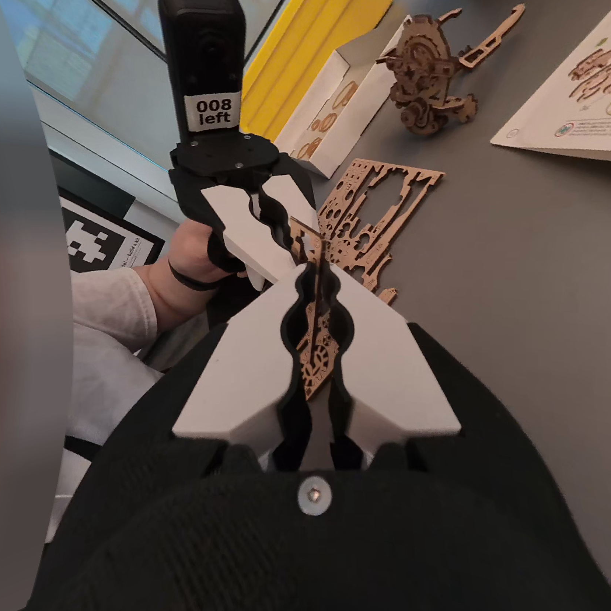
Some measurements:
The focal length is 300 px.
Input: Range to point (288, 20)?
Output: It's about 52.5 centimetres away.
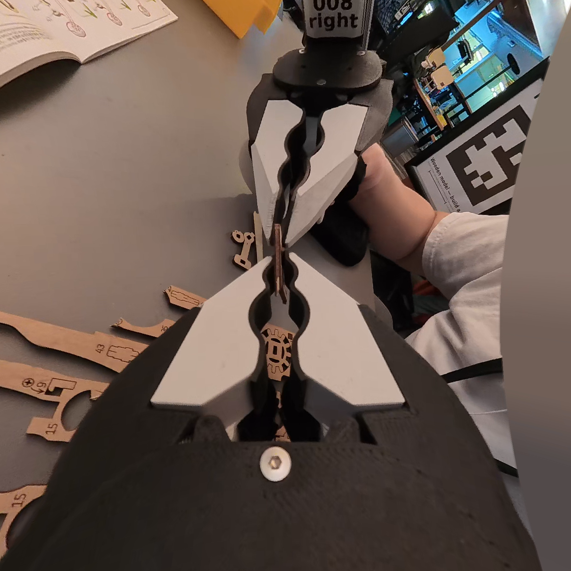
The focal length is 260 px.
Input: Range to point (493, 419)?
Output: It's about 22.9 centimetres away.
